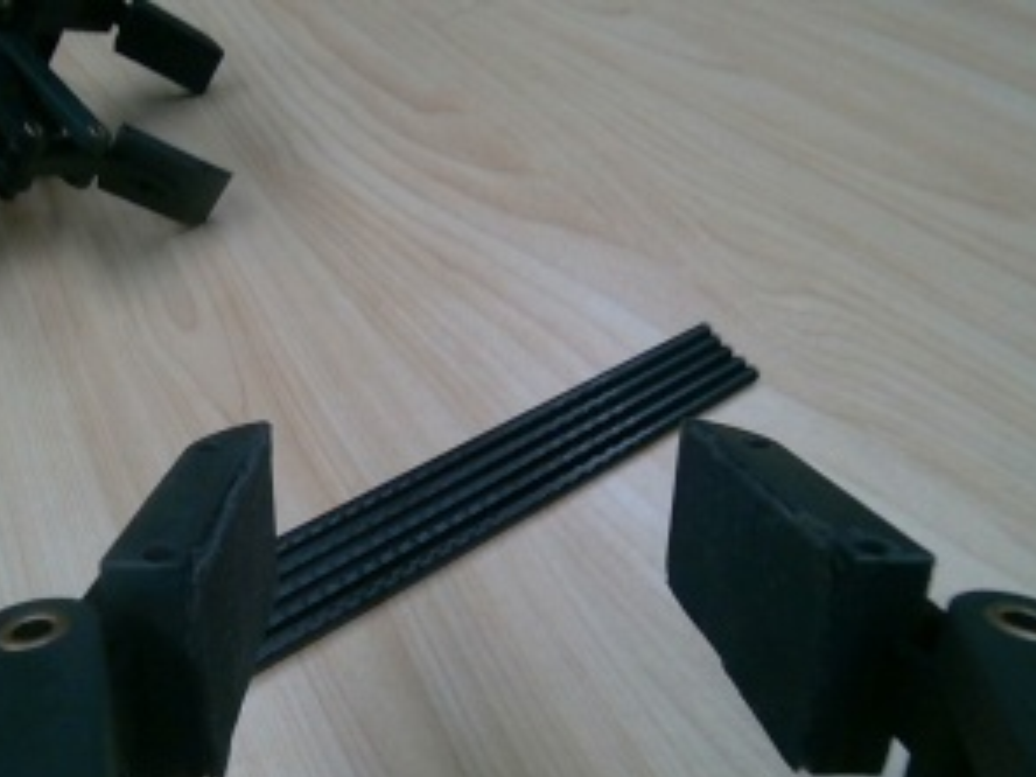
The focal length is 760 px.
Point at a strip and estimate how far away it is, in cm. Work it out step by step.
Pixel: (376, 544)
Opposite edges: (464, 447), (510, 526)
Size in pixels = sqrt((510 - 464)**2 + (526 - 447)**2) = 91 px
Real size ~ 2.4 cm
Depth = focal length * real size / size in pixels = 760 * 2.4 / 91 = 20.0 cm
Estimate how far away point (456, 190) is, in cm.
26.8
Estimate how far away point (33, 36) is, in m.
0.260
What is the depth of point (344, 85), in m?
0.322
